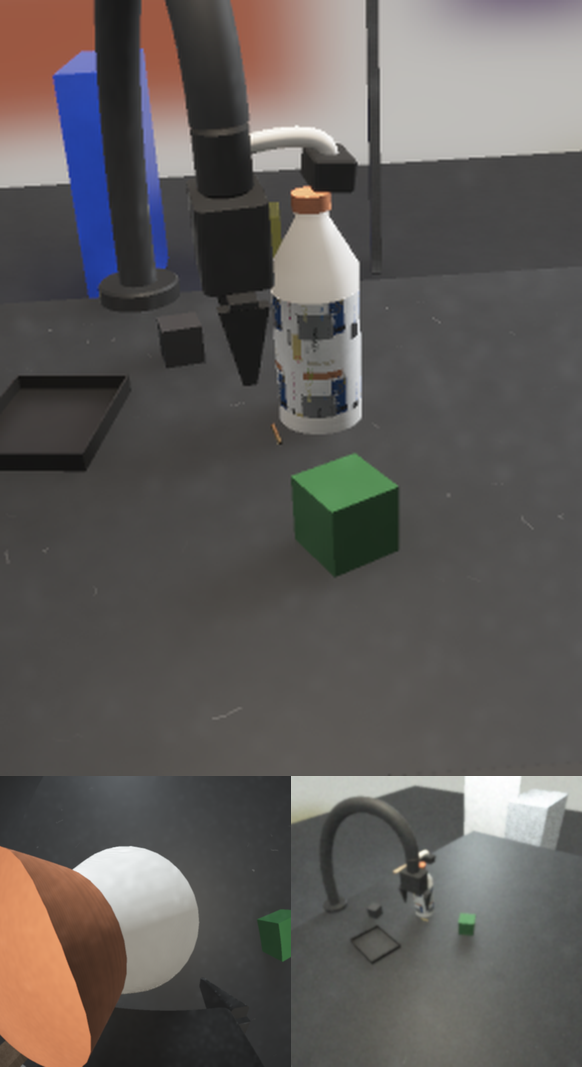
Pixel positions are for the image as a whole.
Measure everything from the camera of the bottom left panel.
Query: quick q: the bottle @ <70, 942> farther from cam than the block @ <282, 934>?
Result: No
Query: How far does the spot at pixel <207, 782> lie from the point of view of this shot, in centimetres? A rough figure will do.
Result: The spot at pixel <207, 782> sits about 17 centimetres away.
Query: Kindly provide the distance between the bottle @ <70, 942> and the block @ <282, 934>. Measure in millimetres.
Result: I'd say 204 millimetres.
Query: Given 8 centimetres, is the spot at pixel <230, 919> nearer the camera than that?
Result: No
